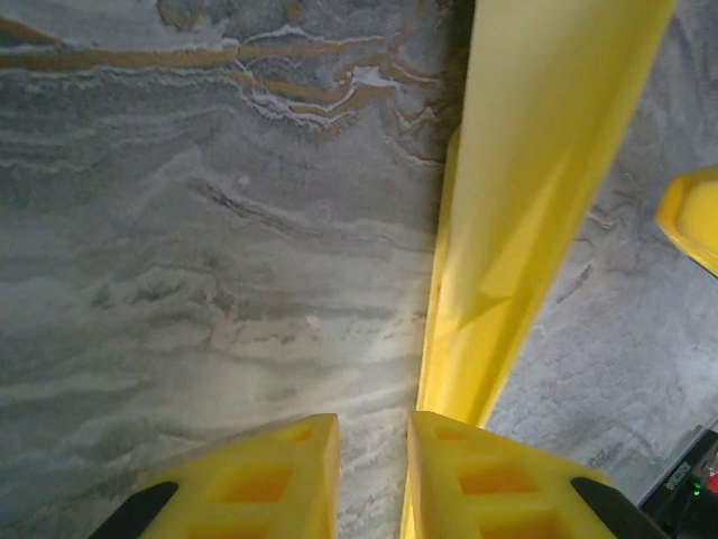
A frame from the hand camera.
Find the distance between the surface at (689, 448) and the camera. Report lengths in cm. 38.1
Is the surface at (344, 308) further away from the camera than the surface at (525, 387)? No.
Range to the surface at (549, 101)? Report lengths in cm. 11.5
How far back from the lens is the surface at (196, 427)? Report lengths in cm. 8.1
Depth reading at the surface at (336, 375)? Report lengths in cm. 9.9
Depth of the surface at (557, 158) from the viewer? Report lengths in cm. 12.5
